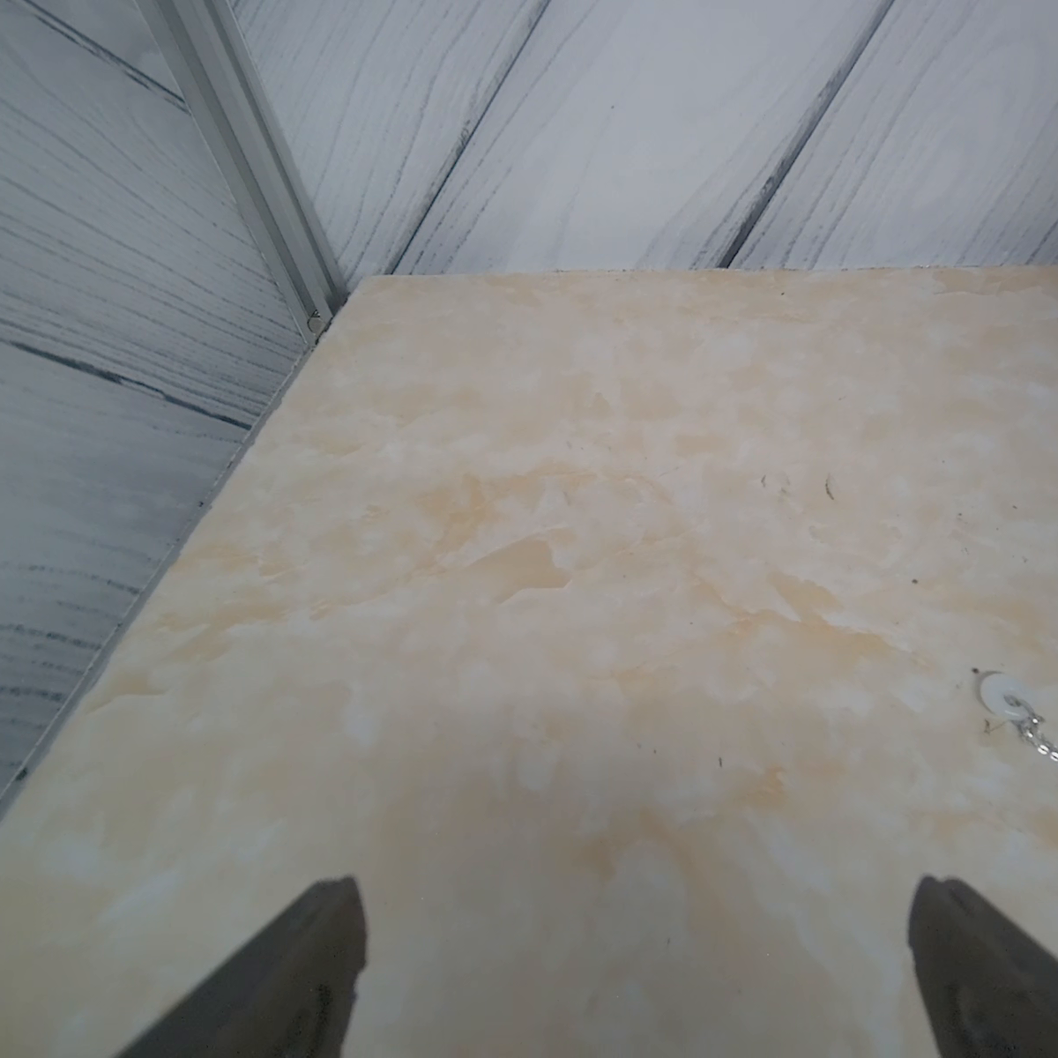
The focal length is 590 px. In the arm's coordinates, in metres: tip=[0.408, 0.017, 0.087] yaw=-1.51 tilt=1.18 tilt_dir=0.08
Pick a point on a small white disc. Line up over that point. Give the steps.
Small white disc: at (1000, 685)
Going straight down, the gripper lands at: (632, 974)
Error right in the image ≈ 0.125 m
Error up in the image ≈ 0.076 m
Image right, in the arm's axes = (cos(yaw), sin(yaw)) = (cos(-1.51), sin(-1.51)) = (0.061, -0.998)
Image up, in the arm's axes = (-sin(yaw), cos(yaw)) = (0.998, 0.061)
Move = error right · image right + error up · image up = 0.125 · (0.061, -0.998) + 0.076 · (0.998, 0.061) = (0.083, -0.120) m
Goal = tip + move = (0.408, 0.017) + (0.083, -0.120) = (0.491, -0.103) m
Length of the move = √(0.083² + (-0.120)²) = 0.146 m
Lined up before the move (within 0.02 m)? 0.146 ≥ 0.02, so no
